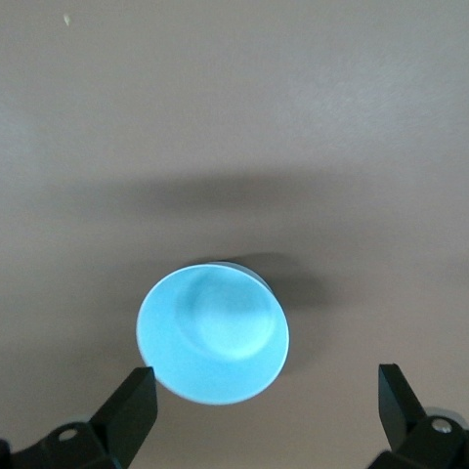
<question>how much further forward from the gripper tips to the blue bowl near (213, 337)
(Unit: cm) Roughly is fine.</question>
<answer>18</answer>
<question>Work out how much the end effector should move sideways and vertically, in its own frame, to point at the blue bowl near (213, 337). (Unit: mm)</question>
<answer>61 left and 56 down</answer>
